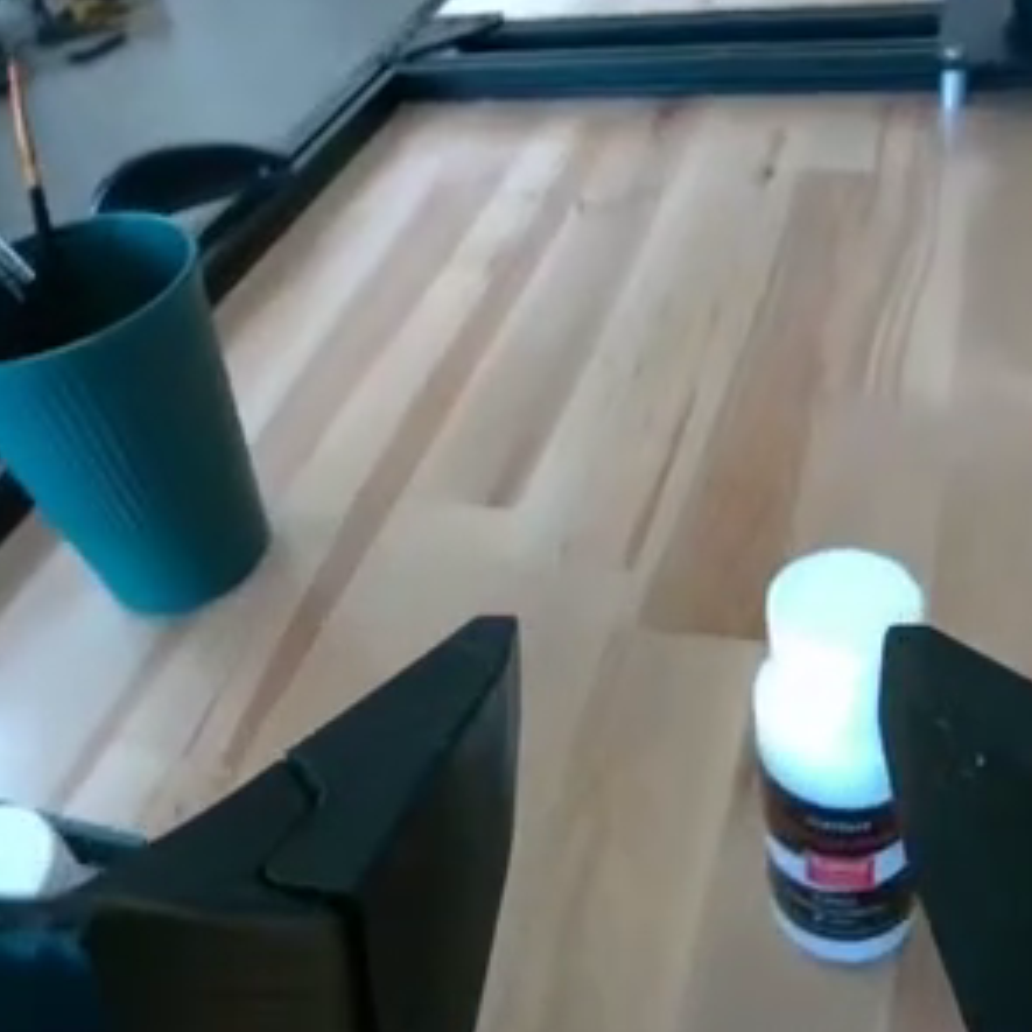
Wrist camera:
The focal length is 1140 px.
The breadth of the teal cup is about 64 millimetres.
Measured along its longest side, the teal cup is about 121 millimetres.
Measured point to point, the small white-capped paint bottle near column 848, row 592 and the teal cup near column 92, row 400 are 209 millimetres apart.
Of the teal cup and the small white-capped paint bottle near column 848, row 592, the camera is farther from the teal cup.
